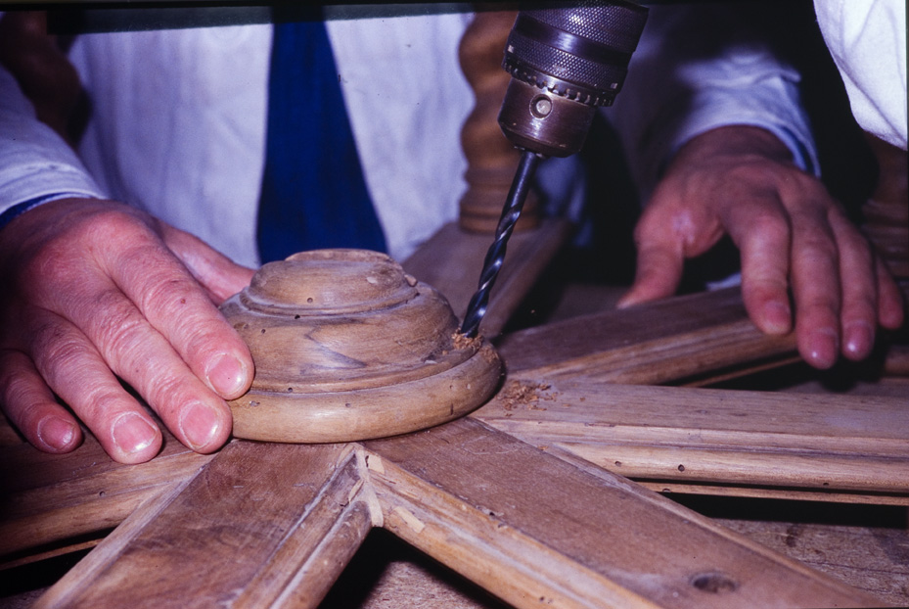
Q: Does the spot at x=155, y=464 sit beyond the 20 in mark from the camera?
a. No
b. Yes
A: a
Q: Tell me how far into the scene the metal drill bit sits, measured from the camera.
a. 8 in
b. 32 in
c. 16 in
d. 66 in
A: c
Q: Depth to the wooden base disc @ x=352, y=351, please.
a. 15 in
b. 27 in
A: a
